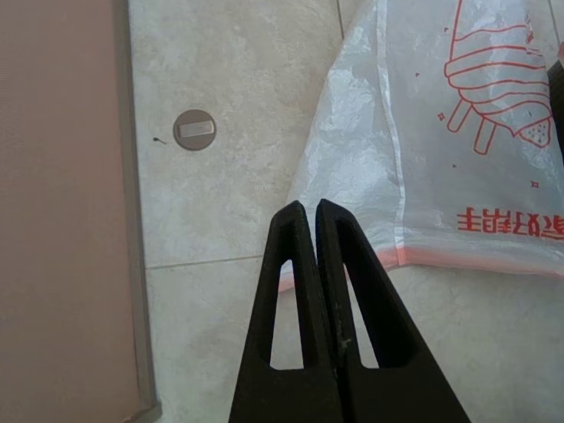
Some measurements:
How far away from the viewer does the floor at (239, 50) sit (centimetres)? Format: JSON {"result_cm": 73.9}
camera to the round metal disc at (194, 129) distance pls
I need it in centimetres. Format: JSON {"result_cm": 70.2}
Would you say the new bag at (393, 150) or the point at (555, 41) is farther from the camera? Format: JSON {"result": "point at (555, 41)"}
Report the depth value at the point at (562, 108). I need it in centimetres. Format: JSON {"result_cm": 51.0}
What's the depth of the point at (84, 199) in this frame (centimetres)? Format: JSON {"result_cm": 48.5}
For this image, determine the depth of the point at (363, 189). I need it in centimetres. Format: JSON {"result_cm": 62.1}
